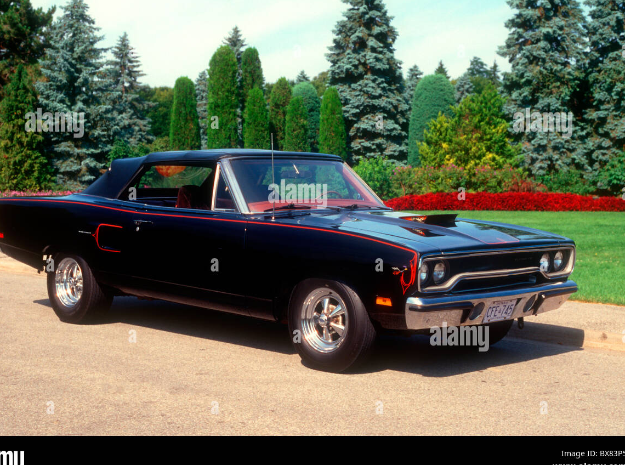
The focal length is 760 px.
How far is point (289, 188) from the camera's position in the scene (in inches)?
277

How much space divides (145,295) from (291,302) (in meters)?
1.95

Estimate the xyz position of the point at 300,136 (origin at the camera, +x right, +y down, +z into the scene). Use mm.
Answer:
(-720, -5876, 46312)

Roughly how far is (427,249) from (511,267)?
101 cm

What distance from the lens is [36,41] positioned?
47263 millimetres

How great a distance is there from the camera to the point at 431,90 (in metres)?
51.8

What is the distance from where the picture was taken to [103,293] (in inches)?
309

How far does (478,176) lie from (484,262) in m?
26.6

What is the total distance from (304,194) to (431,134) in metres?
33.5

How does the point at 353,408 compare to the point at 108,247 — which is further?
the point at 108,247

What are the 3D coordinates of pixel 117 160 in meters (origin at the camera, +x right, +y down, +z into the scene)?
(-2.13, -0.79, 8.25)

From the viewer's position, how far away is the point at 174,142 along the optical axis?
4710cm

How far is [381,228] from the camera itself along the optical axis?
237 inches

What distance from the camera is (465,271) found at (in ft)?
19.1

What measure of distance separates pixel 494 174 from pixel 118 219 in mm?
26307

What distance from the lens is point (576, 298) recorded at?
9534 mm

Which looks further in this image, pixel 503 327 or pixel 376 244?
pixel 503 327

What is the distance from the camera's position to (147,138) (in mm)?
66230

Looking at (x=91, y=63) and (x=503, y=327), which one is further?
(x=91, y=63)

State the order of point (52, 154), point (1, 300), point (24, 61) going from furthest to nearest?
point (24, 61), point (52, 154), point (1, 300)

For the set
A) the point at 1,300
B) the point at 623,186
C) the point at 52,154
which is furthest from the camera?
the point at 52,154
